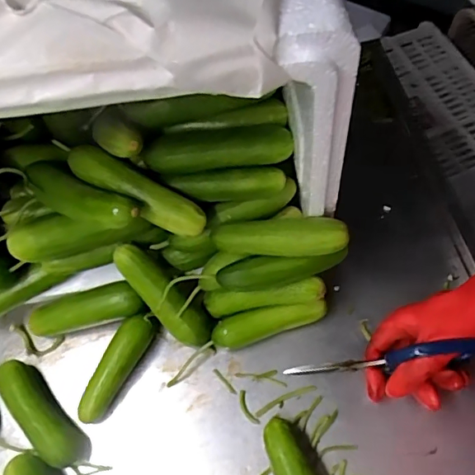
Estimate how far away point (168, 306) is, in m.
0.422
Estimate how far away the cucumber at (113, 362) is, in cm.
44.8
